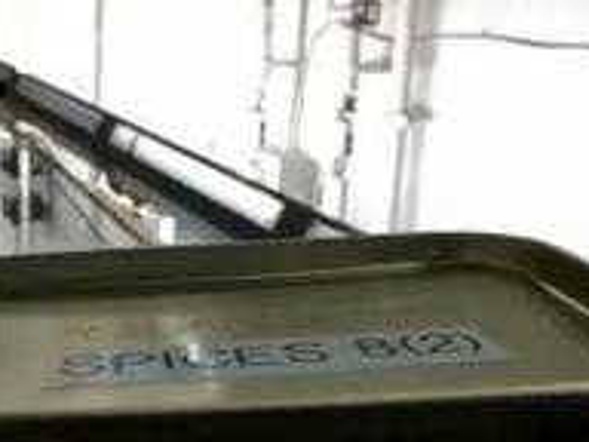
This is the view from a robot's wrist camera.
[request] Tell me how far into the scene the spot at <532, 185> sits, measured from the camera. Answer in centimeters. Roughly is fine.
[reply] The camera is 274 cm from the spot at <532, 185>.
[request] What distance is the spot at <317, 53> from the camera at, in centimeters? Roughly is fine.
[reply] Looks like 323 cm.
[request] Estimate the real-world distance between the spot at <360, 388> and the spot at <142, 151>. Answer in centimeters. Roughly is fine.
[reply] Straight line: 290 cm.
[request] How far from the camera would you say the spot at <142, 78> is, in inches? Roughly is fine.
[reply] 161 in.
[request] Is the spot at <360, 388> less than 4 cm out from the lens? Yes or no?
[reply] No.
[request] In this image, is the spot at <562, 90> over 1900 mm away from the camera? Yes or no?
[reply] Yes.
